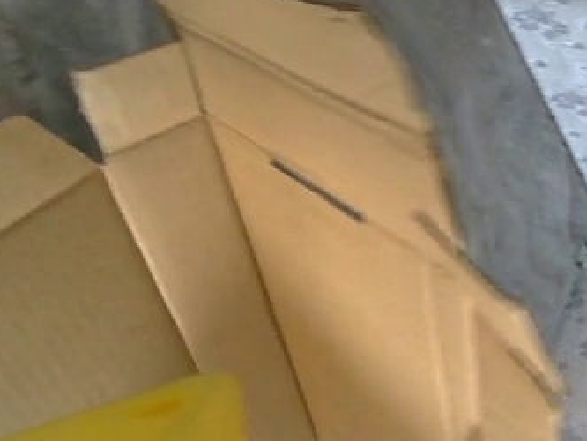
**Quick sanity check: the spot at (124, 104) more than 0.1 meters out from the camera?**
yes

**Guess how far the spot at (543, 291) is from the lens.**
0.743 meters

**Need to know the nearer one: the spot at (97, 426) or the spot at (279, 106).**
the spot at (97, 426)

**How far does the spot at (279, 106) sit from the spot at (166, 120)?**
0.086 meters

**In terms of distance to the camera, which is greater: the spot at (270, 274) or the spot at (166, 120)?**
the spot at (270, 274)

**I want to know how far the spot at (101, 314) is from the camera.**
0.344 meters

